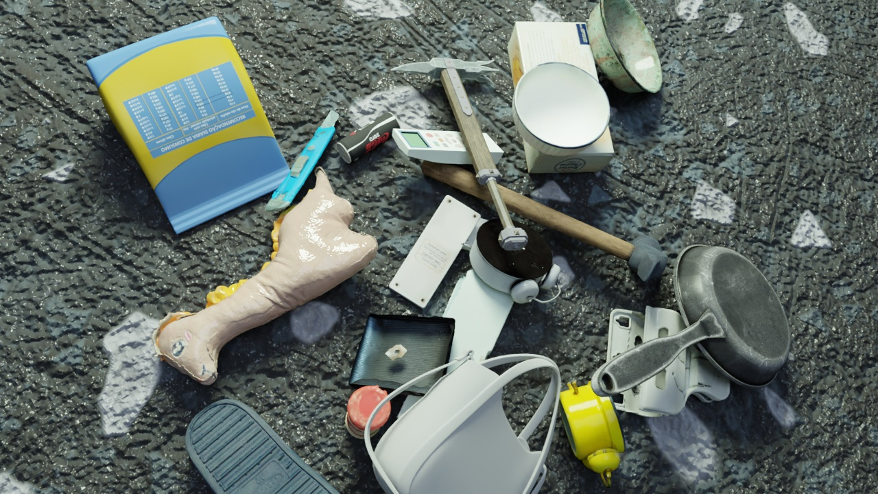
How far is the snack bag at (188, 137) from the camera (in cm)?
74.0
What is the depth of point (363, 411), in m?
0.629
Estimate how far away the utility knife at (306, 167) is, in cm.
77.2
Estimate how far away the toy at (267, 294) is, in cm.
71.5
